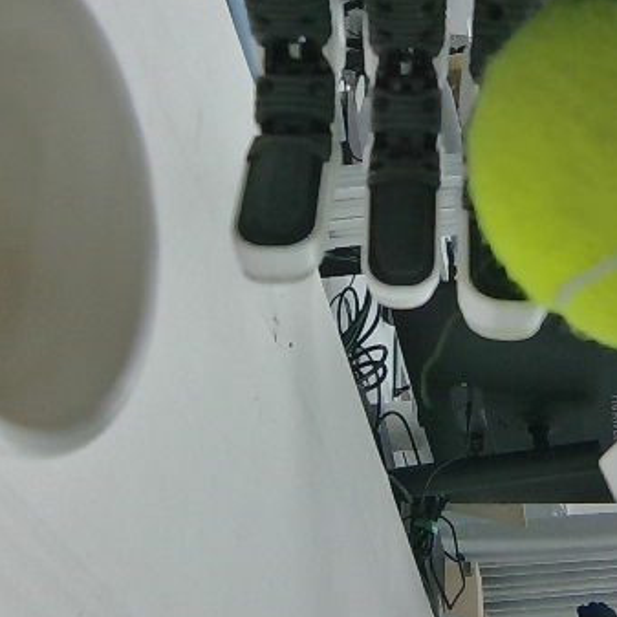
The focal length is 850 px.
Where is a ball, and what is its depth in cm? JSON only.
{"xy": [568, 141], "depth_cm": 10.8}
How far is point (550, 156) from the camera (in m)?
0.110
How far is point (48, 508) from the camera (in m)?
0.295
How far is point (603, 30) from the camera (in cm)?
10.3
